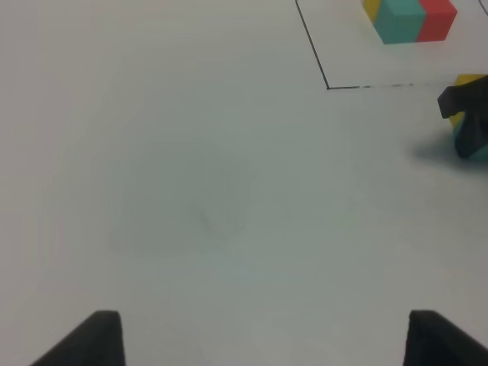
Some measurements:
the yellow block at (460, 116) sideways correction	Right 19 centimetres.
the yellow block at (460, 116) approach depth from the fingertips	37 centimetres.
